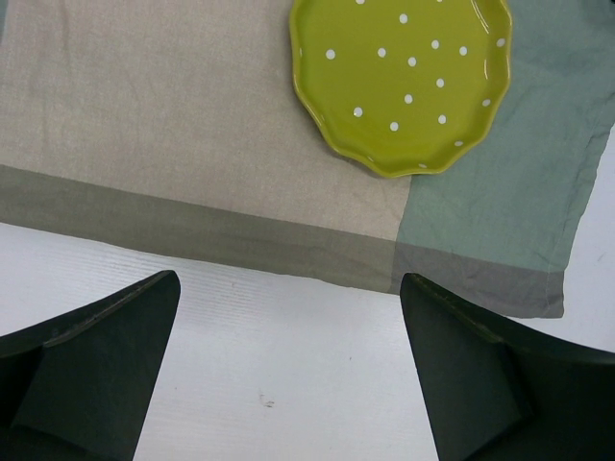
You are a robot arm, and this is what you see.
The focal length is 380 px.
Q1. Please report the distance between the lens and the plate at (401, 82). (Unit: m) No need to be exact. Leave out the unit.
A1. 0.31

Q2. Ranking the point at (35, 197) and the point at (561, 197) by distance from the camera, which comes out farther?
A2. point at (561, 197)

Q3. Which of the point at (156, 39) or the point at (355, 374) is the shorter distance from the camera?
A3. point at (156, 39)

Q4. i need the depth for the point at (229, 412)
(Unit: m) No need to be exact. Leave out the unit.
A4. 0.34

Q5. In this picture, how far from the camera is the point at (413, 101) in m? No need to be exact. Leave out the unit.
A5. 0.32

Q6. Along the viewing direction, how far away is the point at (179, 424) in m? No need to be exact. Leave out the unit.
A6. 0.33

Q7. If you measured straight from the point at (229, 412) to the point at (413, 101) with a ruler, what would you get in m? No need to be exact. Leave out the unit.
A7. 0.32

